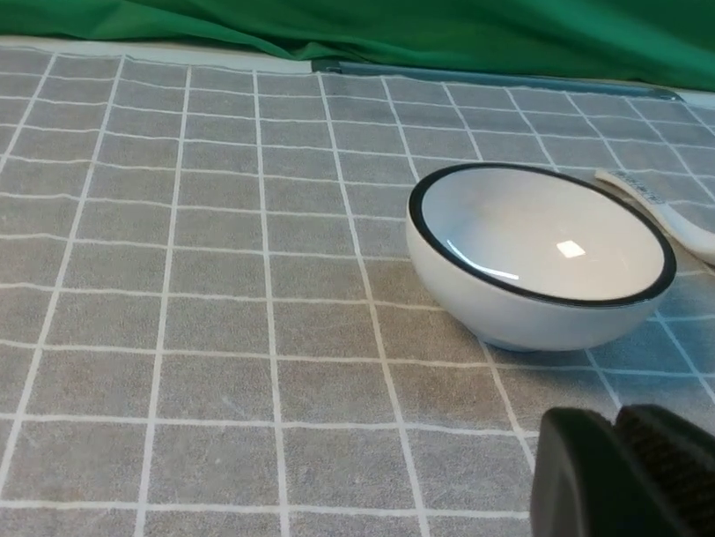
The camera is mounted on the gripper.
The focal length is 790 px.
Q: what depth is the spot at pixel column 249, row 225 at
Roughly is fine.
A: 41 centimetres
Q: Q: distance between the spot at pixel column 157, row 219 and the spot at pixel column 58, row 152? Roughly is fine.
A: 9 centimetres
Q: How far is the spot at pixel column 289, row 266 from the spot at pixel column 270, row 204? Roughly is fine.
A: 6 centimetres
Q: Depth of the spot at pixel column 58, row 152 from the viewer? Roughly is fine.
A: 44 centimetres
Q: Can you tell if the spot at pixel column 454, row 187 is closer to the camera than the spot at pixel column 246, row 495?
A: No
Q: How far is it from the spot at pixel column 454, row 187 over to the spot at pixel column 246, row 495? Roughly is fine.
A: 18 centimetres
